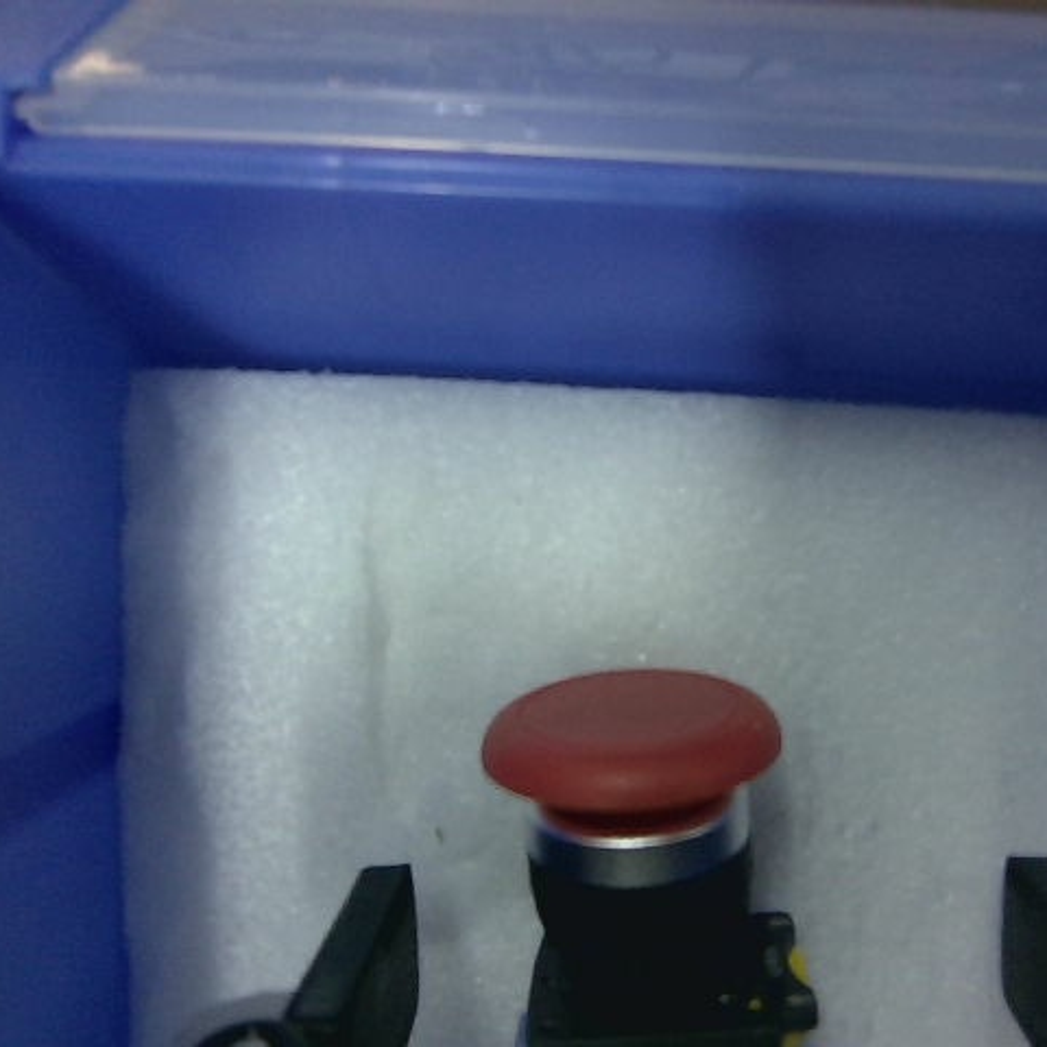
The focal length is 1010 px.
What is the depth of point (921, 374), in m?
0.147
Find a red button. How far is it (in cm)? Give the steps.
Pixel: (633, 751)
Opposite edges: (483, 752), (777, 752)
Apparent size = 777 - 483 = 294 px
Actual size ≈ 3.7 cm
Distance = focal length · actual size / apparent size = 1010 · 3.7 / 294 = 12.7 cm
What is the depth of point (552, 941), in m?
0.130
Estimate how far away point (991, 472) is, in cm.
15.3
